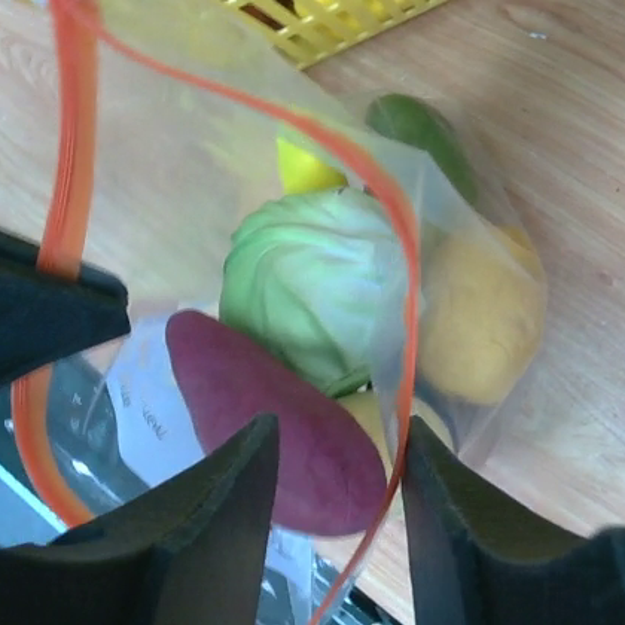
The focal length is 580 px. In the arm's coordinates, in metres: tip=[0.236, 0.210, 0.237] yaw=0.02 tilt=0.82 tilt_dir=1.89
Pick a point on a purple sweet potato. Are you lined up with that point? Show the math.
Purple sweet potato: pixel (332, 482)
Spot straight below the gripper: (425, 376)
Error right in the picture ≈ -0.011 m
Error up in the picture ≈ -0.023 m
Picture right, in the arm's axes = (cos(yaw), sin(yaw)) = (cos(0.02), sin(0.02)) = (1.000, 0.020)
Picture up, in the arm's axes = (-sin(yaw), cos(yaw)) = (-0.020, 1.000)
Move = error right * picture right + error up * picture up = -0.011 * (1.000, 0.020) + (-0.023) * (-0.020, 1.000) = (-0.011, -0.023) m
Goal = tip + move = (0.236, 0.210) + (-0.011, -0.023) = (0.225, 0.187) m
Distance to move = sqrt((-0.011)^2 + (-0.023)^2) = 0.025 m
Lined up (within 0.02 m)? 0.025 >= 0.02, so no
